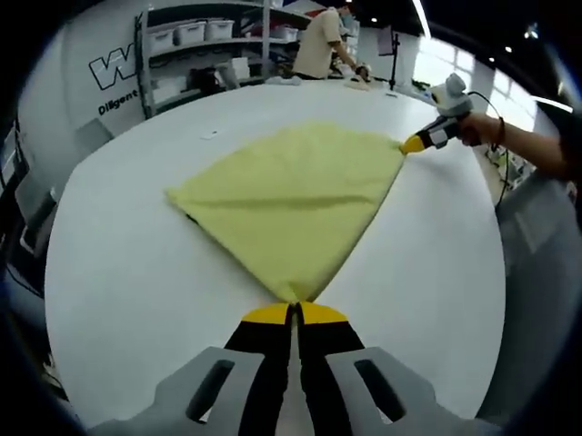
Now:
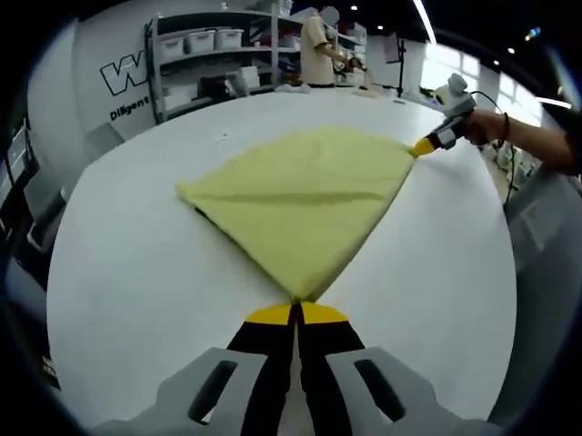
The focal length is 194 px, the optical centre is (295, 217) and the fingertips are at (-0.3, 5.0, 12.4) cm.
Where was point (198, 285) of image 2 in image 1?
[193, 293]
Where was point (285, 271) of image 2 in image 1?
[276, 278]
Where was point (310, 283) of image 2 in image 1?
[303, 288]
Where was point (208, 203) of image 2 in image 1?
[198, 209]
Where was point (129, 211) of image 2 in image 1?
[119, 215]
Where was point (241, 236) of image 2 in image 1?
[231, 243]
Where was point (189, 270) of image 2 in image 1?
[183, 277]
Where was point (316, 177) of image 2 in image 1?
[306, 179]
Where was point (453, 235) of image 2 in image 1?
[442, 237]
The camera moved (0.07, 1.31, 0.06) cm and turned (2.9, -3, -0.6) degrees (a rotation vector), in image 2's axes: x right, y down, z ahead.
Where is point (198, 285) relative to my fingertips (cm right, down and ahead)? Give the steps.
In image 1: (193, 293)
Lens distortion: too large to triangulate
Estimated depth ~ 13.5 cm
Right of the camera ~ -7.8 cm
Down from the camera ~ 5.5 cm
Offset = (right, down, depth) - fingertips = (-7.8, 5.5, 13.5) - (-0.3, 5.0, 12.4) = (-7.5, 0.5, 1.1) cm
Would closing now pinch that exact spot? no
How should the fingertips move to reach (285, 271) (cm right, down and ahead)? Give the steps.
In image 1: (276, 278)
Lens distortion: small
With the camera's turn undone = (276, 278) rotated by (-2.9, 3, 0.6) degrees = (285, 289)
Disparity in y = 289 - 271 = 18 px
Pixels from centre = 289 - 217 = 72 px
Depth = (focal length * move down - pixels from centre * move ahead) / disparity = (194 * 1.31 - 72 * 0.06) / 18 = (254.14 - 4.32) / 18 = 249.82 / 18 = 13.9 cm
Right of the camera = (x - centre x) * depth / focal length = (285 - 295) * 13.9 / 194 = -0.7 cm
Down from the camera = (y - centre y) * depth / focal length = (271 - 217) * 13.9 / 194 = 3.9 cm
Offset = (right, down, depth) - fingertips = (-0.7, 3.9, 13.9) - (-0.3, 5.0, 12.4) = (-0.4, -1.1, 1.5) cm
Would closing now pinch that exact spot? maybe
